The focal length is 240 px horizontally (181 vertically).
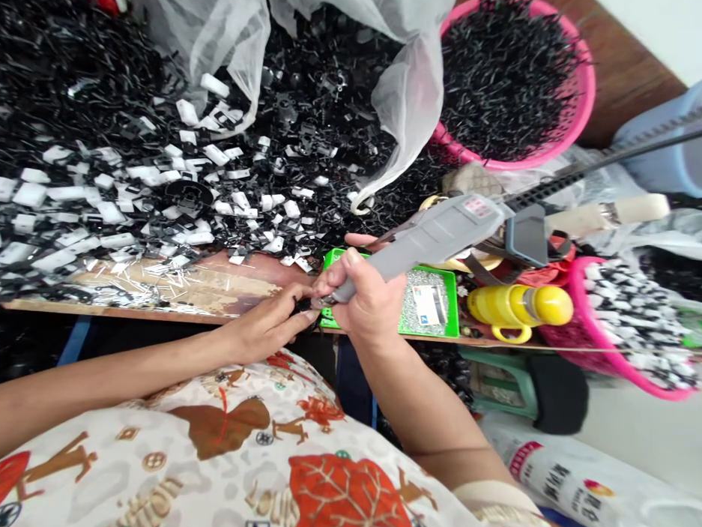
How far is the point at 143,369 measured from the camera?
0.607 ft

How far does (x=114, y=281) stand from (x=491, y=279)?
19.76 inches

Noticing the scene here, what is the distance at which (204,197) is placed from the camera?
10.52 inches

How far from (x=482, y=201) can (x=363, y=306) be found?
128mm

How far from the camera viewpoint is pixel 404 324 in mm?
411

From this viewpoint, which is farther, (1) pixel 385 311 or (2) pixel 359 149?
(2) pixel 359 149

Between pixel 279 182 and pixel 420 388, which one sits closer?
pixel 420 388

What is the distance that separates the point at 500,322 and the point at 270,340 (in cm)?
41.9

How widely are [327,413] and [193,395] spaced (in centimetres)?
11.8

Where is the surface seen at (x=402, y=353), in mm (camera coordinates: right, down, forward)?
(48, 114, 237)

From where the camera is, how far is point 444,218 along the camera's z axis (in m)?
0.18

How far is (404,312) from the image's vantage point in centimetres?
41.7

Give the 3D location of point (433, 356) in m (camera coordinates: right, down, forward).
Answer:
(0.293, 0.450, 0.920)

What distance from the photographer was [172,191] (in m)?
0.24

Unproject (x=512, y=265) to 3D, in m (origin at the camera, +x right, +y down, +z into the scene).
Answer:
(0.287, 0.005, 0.472)

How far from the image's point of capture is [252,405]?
191 millimetres

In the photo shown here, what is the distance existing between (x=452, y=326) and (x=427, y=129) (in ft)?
1.33

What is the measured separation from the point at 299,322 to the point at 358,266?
4.56 inches

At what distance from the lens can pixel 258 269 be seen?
1.081 feet

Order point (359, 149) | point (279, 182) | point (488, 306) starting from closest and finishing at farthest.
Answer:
1. point (279, 182)
2. point (359, 149)
3. point (488, 306)

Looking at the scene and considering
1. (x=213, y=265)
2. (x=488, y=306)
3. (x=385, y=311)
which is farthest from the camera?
(x=488, y=306)

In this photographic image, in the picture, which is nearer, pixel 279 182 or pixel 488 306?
pixel 279 182

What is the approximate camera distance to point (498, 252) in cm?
40.9
